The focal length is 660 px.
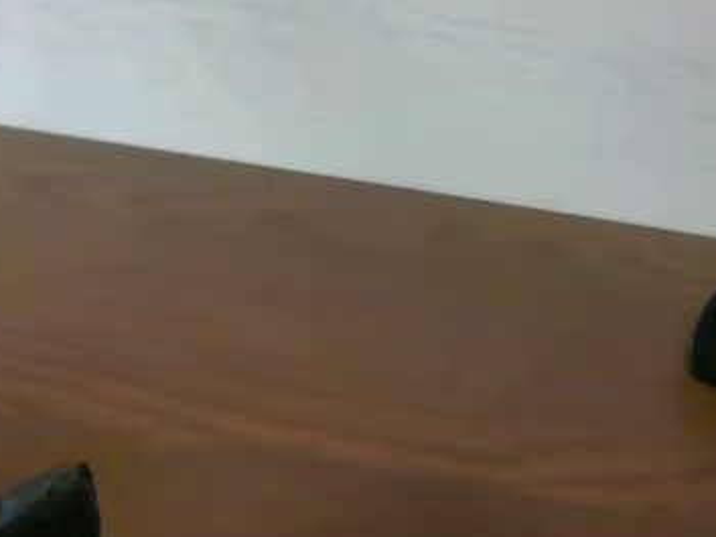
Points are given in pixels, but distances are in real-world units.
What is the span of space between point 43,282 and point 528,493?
12.58 inches

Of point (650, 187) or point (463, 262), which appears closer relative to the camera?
point (463, 262)

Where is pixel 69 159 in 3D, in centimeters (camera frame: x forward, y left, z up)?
(59.6, 24.8, 9.5)

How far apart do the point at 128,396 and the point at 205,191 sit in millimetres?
254

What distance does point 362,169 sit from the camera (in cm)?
61.5

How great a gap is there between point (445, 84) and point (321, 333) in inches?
10.69

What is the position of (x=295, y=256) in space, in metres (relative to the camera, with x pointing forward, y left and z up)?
(0.488, 0.044, 0.009)

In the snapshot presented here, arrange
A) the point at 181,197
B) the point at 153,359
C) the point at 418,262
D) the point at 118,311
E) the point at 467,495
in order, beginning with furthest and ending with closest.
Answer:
1. the point at 181,197
2. the point at 418,262
3. the point at 118,311
4. the point at 153,359
5. the point at 467,495

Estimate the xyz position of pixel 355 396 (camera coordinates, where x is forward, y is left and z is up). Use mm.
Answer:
(365, 0, -71)

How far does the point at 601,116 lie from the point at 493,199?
0.120 meters

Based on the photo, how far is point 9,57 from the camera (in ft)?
2.022

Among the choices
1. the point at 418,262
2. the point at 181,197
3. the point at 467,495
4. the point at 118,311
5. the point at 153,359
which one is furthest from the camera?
the point at 181,197

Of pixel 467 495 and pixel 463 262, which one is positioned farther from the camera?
pixel 463 262

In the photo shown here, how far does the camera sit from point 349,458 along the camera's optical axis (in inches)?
12.78

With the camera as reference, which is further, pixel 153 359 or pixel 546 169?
pixel 546 169

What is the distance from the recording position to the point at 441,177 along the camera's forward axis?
60.7 centimetres

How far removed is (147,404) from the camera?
1.135 ft

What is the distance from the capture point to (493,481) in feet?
1.044

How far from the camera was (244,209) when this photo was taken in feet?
1.786

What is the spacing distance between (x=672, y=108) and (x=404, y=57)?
23.4 cm

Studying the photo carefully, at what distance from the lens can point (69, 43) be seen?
60.1cm

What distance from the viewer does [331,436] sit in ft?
1.102

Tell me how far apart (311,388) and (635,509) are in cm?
17.9
